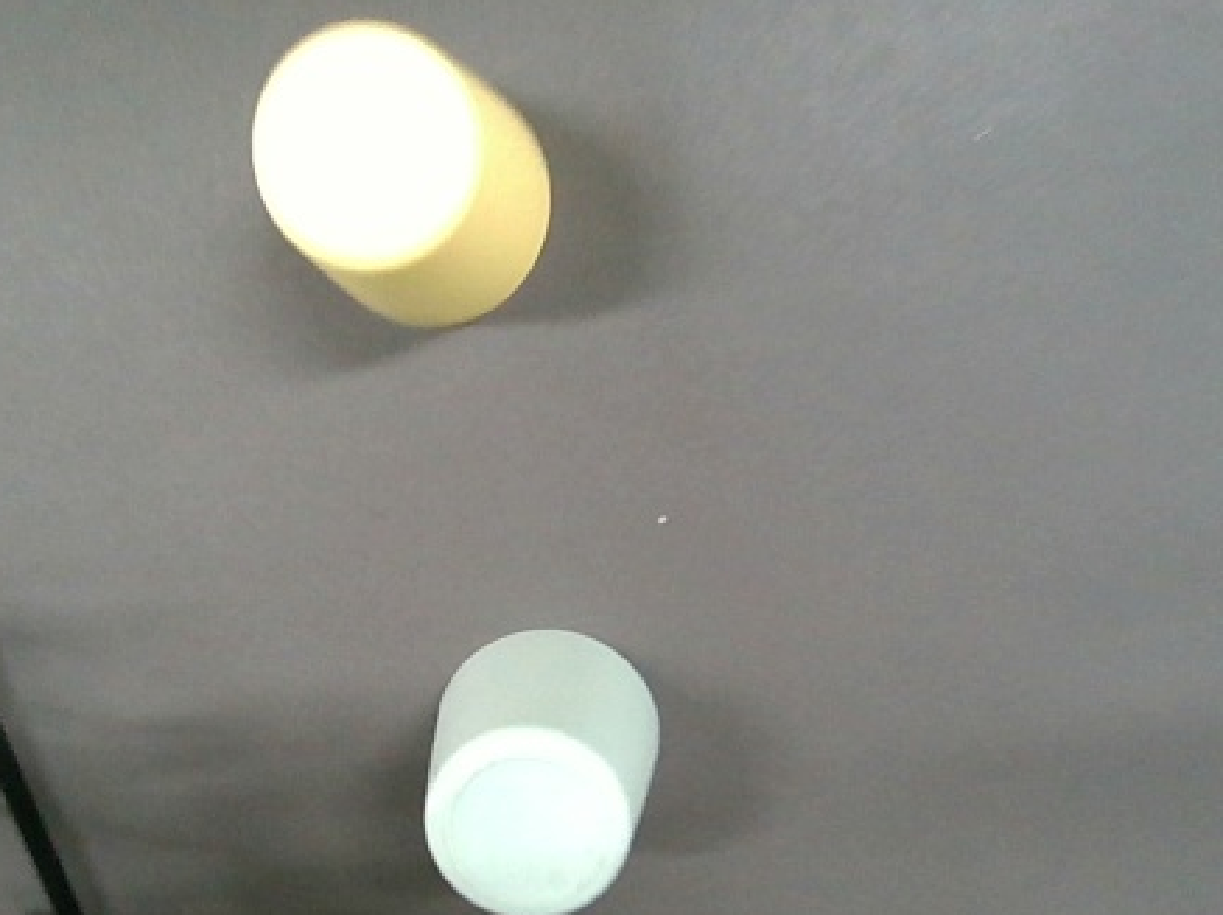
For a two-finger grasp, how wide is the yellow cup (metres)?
0.062 m.
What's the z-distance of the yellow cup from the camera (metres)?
0.260 m.
